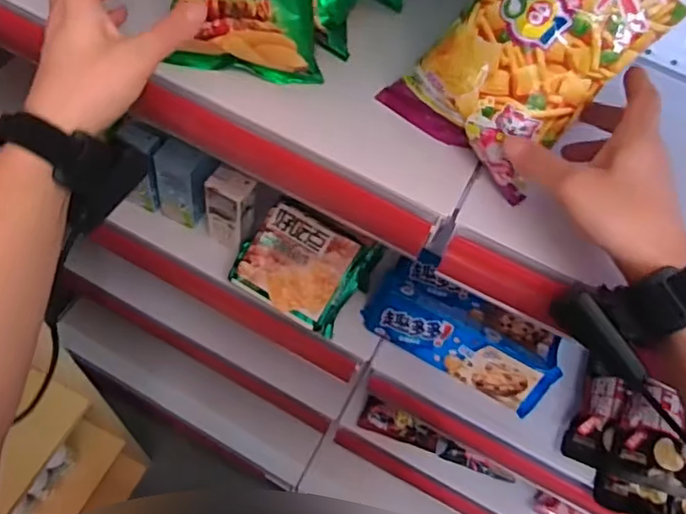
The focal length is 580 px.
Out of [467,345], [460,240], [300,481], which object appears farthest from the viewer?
[300,481]

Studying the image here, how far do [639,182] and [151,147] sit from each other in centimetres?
53.0

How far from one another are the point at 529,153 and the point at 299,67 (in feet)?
0.61

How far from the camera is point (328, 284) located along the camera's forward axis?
2.308 feet

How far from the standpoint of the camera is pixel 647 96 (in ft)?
1.30

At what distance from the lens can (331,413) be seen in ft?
3.38

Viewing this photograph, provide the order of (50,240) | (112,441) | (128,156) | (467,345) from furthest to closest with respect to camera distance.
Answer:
(112,441), (467,345), (128,156), (50,240)

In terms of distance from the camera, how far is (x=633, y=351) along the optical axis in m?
0.39

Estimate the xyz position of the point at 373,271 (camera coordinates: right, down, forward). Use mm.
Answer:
(38, 19, 758)

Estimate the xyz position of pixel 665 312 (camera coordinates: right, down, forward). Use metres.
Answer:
(0.187, 0.033, 0.353)

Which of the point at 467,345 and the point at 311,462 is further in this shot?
the point at 311,462

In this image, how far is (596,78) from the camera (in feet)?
1.35

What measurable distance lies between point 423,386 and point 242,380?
1.282 ft

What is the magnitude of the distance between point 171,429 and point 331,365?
2.634ft

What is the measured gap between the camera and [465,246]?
44.0 cm

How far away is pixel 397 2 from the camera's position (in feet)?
1.79

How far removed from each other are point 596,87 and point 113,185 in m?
0.34

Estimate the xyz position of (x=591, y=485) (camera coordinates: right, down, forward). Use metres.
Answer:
(0.283, 0.262, 0.682)

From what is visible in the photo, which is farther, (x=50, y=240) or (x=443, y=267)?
(x=443, y=267)

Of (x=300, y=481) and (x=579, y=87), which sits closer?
(x=579, y=87)

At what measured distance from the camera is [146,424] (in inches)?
54.63

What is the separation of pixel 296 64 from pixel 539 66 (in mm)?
177

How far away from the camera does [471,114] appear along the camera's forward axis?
0.43 meters
